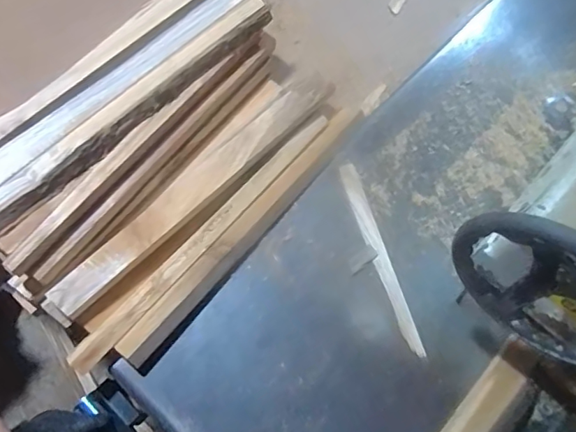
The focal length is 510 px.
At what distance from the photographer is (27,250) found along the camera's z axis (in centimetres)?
59.3

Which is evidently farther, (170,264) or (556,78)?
(556,78)

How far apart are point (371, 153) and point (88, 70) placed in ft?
1.328

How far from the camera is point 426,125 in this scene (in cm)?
78.3

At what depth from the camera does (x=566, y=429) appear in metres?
0.593

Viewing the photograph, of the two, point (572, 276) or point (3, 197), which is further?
point (3, 197)

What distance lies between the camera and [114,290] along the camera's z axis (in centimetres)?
64.9

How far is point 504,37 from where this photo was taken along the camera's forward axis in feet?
2.840

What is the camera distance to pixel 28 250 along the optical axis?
0.594 metres

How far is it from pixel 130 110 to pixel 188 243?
0.606ft

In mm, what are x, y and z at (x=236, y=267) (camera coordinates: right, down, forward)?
(-68, 69, 675)

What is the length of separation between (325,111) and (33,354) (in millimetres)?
1120

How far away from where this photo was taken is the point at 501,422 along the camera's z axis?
22.83 inches

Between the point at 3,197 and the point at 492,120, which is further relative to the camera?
the point at 492,120

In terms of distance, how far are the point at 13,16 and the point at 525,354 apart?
92.7cm

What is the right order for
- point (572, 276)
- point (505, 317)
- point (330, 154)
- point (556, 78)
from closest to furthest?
point (572, 276)
point (505, 317)
point (330, 154)
point (556, 78)

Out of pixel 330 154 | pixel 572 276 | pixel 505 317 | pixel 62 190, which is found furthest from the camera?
pixel 330 154

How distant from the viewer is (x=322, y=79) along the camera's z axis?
760 millimetres

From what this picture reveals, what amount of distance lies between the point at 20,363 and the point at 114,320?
0.978 meters

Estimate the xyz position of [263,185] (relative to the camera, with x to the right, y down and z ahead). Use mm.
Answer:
(-34, -42, 709)

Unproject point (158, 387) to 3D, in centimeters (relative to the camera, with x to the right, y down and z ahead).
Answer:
(-15.8, 21.0, 61.9)

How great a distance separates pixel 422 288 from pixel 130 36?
20.66 inches

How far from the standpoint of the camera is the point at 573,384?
62.1cm
